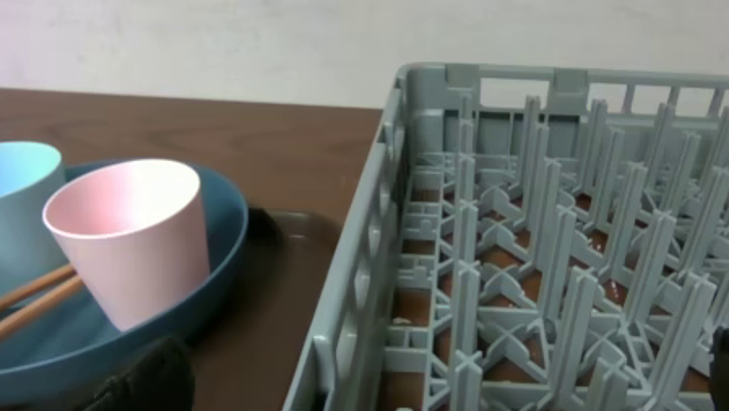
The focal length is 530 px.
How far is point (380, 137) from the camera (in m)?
0.330
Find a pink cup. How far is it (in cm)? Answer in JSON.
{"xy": [125, 213], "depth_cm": 31.0}
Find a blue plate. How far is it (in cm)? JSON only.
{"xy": [28, 369], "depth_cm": 23.2}
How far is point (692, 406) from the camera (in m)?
0.275
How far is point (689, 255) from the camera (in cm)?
36.0
